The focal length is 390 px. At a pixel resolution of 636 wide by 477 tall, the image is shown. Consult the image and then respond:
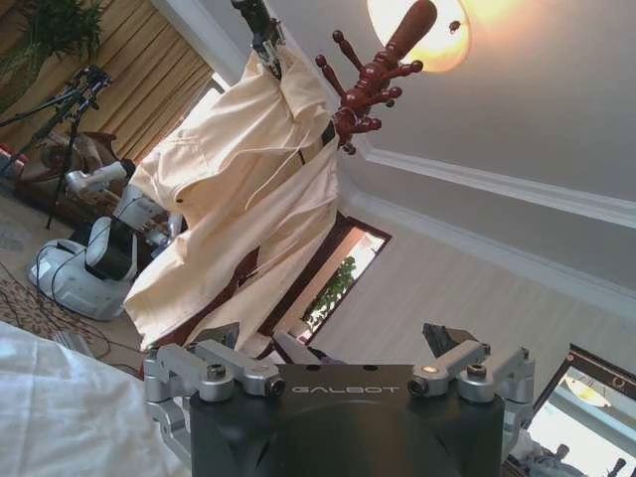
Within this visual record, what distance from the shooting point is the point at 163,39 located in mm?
4500

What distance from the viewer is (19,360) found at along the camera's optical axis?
1.895ft

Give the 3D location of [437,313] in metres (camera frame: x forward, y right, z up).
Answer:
(4.018, 1.280, -0.752)

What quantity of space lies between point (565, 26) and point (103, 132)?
171.33 inches

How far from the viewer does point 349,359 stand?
426.7 cm

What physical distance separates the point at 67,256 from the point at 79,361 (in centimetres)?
187.4

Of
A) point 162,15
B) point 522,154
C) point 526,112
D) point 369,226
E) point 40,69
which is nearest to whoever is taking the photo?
point 526,112

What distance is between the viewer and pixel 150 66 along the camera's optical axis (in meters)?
4.521

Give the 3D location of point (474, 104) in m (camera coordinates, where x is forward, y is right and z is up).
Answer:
(2.642, 1.096, 0.929)

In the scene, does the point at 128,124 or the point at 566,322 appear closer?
the point at 566,322

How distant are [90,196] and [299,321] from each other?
3467 mm

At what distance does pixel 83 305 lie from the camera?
2218mm

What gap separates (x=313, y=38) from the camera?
10.885ft

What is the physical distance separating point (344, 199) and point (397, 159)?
1.603 m

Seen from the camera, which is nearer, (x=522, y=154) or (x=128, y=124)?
(x=522, y=154)

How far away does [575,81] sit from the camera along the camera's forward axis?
197.4cm

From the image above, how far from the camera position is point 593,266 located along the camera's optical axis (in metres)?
3.122

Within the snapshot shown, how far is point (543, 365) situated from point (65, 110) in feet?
13.738

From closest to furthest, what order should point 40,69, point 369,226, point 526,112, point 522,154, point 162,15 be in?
point 526,112 → point 522,154 → point 40,69 → point 162,15 → point 369,226

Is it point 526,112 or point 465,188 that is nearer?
point 526,112

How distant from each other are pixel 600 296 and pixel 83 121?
5353 mm

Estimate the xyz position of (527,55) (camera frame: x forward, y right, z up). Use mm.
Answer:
(2030, 1122, 978)

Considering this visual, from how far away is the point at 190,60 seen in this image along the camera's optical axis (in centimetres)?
474.6
